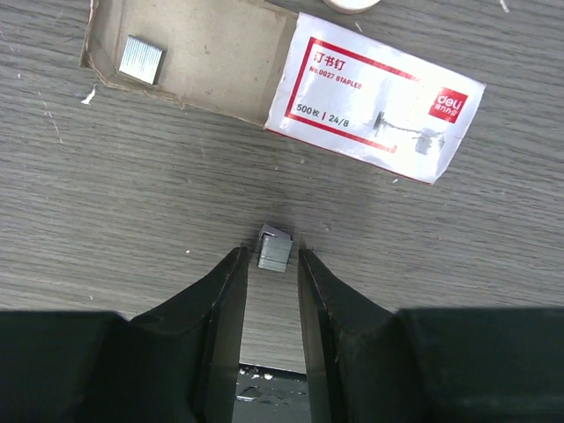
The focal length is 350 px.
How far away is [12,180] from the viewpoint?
0.14 meters

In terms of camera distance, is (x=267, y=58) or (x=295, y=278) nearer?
(x=267, y=58)

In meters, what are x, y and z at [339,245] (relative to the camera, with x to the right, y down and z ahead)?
(0.027, 0.013, 0.151)

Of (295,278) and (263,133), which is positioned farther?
(295,278)

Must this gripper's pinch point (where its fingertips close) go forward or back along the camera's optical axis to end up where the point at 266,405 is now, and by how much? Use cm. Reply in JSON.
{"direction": "forward", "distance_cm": 3.5}

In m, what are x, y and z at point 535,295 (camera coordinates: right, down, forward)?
(0.121, 0.038, 0.160)

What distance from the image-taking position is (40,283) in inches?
6.22

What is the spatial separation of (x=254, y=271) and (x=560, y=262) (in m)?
0.14

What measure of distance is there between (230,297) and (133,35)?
0.10 m

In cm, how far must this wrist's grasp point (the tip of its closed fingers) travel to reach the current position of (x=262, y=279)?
1.5

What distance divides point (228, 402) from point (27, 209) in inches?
4.74

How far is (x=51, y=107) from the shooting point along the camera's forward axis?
130 millimetres

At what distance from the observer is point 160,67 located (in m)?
0.12

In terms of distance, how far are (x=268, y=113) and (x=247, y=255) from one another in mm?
57

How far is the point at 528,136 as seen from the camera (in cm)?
13.4

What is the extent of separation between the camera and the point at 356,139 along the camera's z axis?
4.89 inches

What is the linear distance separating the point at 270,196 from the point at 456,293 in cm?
9.9

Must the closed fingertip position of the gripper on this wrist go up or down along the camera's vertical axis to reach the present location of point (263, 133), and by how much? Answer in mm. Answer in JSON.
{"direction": "up", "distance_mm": 49}

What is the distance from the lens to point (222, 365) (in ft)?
0.25

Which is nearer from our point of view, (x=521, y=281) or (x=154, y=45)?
(x=154, y=45)

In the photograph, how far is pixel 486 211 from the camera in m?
0.14

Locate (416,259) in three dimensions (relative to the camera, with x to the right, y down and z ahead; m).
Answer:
(0.062, 0.020, 0.154)

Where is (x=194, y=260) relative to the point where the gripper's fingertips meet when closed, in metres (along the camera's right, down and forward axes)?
(-0.035, 0.002, 0.004)

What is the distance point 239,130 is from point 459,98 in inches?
3.12

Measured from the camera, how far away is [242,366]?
0.17m
